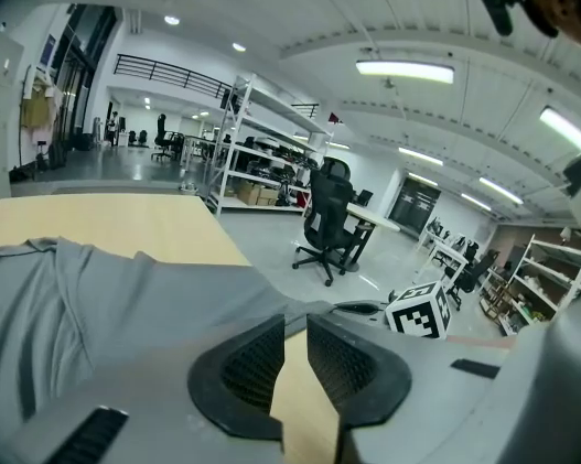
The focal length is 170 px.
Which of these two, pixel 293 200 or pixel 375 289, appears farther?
pixel 293 200

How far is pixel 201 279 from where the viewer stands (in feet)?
0.815

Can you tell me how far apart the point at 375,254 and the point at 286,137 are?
271.1 centimetres

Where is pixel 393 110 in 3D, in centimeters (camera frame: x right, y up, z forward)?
(209.8, 252.3, 268.0)

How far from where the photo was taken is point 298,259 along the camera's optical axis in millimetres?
1968

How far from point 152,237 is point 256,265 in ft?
4.481

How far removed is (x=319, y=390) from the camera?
15.0 centimetres

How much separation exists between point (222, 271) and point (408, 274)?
341.3 cm

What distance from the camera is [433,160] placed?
3.137 metres

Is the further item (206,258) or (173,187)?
(173,187)

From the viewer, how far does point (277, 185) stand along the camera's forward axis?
2920 mm

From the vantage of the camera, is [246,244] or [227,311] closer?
[227,311]

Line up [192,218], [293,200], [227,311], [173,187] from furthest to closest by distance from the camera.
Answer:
[293,200], [173,187], [192,218], [227,311]

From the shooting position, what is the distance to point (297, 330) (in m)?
0.224

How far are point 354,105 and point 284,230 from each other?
3.338m

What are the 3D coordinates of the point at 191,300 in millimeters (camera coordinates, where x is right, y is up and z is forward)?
(-141, -97, 207)

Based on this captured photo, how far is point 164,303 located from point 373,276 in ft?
8.161

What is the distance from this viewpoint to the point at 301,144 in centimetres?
290.7

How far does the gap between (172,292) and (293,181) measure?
3154 millimetres

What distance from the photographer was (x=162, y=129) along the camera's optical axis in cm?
341.5

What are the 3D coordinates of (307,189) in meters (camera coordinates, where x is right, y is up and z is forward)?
(0.346, 0.905, 3.429)

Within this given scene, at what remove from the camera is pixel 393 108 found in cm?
265.6

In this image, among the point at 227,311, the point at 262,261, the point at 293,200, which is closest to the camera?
the point at 227,311
